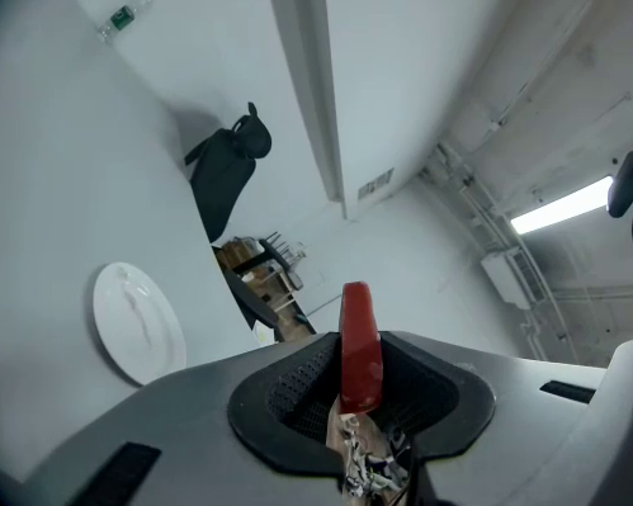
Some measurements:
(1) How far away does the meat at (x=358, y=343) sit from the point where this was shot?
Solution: The meat at (x=358, y=343) sits about 0.09 m away.
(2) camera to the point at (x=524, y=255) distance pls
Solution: The depth is 1.56 m.
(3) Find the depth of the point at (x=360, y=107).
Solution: The point at (x=360, y=107) sits about 0.97 m away.
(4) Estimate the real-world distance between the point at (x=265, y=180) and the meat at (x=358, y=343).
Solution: 1.54 m
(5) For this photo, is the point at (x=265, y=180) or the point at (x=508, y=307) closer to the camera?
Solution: The point at (x=265, y=180) is nearer.
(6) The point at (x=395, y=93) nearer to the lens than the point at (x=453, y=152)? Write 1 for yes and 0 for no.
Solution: 1
